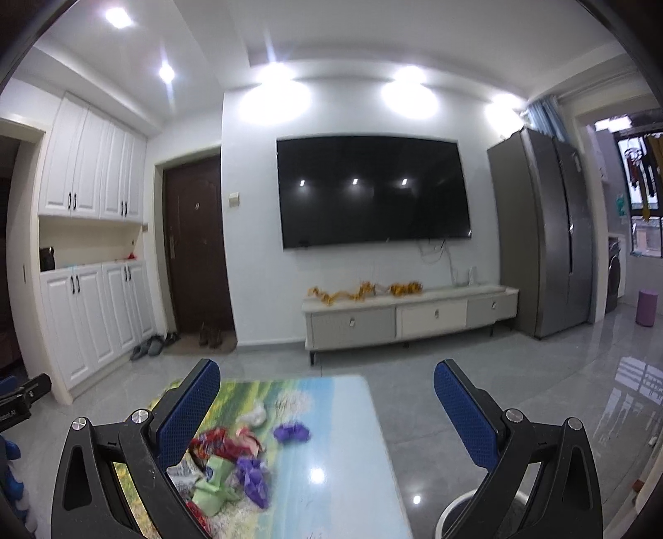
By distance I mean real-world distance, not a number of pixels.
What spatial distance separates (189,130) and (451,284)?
3.07m

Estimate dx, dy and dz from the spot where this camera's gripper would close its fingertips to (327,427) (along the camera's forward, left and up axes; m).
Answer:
(0.329, 0.001, -0.241)

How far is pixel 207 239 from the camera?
248.6cm

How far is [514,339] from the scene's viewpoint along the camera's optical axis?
1680 millimetres

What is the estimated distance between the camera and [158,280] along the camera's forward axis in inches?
90.76

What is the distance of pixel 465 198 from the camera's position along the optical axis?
1854 millimetres

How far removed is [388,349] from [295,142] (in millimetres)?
1775

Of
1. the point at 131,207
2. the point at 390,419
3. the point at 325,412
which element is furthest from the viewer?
the point at 131,207

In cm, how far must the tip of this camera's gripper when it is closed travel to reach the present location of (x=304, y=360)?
179.8

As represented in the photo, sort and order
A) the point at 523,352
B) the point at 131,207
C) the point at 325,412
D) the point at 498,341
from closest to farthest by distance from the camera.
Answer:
the point at 325,412 < the point at 523,352 < the point at 498,341 < the point at 131,207

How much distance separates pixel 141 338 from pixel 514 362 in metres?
3.27

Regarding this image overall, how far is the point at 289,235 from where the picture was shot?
1.84 metres

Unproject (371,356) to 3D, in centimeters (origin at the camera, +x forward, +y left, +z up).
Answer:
(182.4, -32.8, -50.0)

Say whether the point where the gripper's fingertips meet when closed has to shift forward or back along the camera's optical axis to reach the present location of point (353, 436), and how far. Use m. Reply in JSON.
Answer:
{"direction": "forward", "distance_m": 0.295}

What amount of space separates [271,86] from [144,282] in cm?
232.7

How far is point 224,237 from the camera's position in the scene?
1907 mm

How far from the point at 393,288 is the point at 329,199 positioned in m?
0.82

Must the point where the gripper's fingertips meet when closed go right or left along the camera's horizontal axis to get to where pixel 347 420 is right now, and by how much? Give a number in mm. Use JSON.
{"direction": "right", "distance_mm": 41}

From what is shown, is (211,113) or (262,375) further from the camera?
(211,113)

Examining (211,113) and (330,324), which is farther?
(211,113)

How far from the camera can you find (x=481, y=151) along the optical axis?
6.140 ft

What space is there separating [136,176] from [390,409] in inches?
122.17

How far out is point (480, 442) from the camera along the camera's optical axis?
6.5 centimetres

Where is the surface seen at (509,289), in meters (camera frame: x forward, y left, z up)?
(1.861, -1.633, -0.004)

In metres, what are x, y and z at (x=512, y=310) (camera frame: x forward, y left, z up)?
(1.805, -1.622, -0.189)

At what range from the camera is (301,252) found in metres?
1.94

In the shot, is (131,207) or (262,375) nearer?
(262,375)
